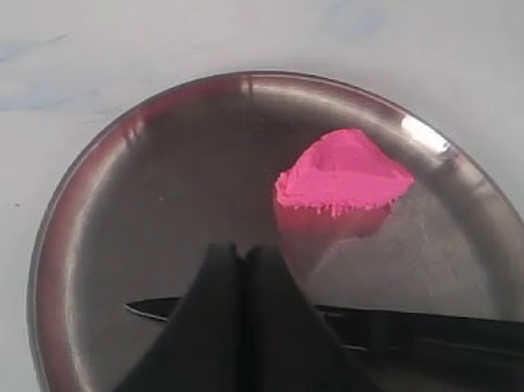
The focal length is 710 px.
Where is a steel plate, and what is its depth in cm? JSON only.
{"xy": [173, 179], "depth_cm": 37.9}
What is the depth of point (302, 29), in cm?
47.8
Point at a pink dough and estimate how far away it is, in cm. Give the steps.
Pixel: (341, 176)
Opposite edges: (306, 150), (363, 209)
Size in the image = sqrt((363 - 306)^2 + (209 - 150)^2) = 82 px
Physical size: about 4.5 cm
Distance from the camera = focal length * physical size / size in the image = 710 * 4.5 / 82 = 39.0 cm
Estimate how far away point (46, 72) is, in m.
0.423
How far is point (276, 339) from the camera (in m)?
0.085
